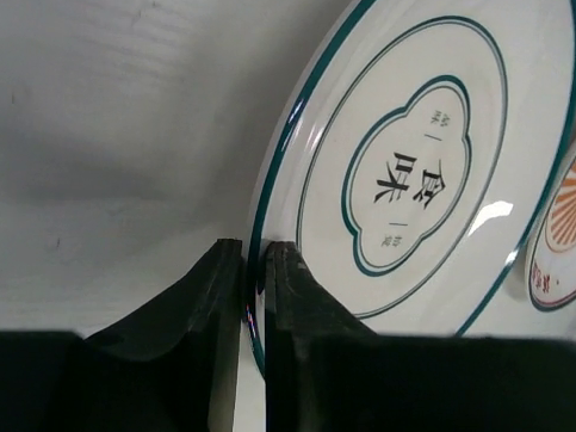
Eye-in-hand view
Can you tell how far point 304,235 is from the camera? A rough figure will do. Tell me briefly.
178 mm or so.

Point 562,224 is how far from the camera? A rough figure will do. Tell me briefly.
Roughly 323 mm from the viewpoint.

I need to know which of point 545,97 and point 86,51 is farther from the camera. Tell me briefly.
It's point 545,97.

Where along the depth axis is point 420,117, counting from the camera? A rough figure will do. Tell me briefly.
Roughly 188 mm.

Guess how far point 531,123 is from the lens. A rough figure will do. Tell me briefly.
That's 241 mm.

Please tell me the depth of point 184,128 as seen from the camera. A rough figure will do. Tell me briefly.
Close to 134 mm.

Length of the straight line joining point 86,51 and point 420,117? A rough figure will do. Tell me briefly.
Estimated: 129 mm.

